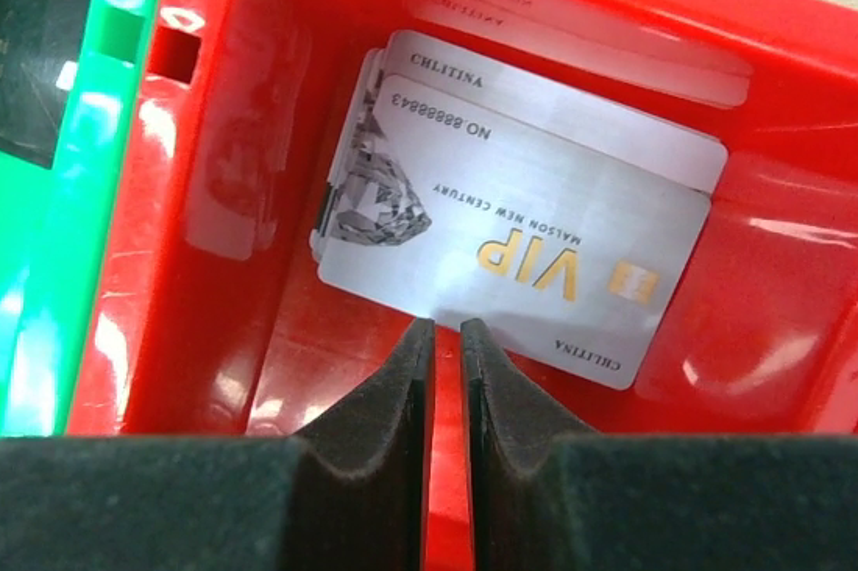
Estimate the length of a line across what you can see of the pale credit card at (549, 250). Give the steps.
Physical size ~ 8.6 cm
Edges: (346, 173), (670, 296)
Size in the image = sqrt((670 - 346)**2 + (296 - 173)**2) = 347 px
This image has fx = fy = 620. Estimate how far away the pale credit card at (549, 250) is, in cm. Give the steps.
Depth = focal length * physical size / size in the image = 620 * 8.6 / 347 = 15.4 cm
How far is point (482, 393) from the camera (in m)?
0.096
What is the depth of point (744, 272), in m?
0.133
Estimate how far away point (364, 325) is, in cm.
17.0
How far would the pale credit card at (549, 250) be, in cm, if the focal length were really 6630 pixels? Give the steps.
Depth = focal length * physical size / size in the image = 6630 * 8.6 / 347 = 164.3 cm
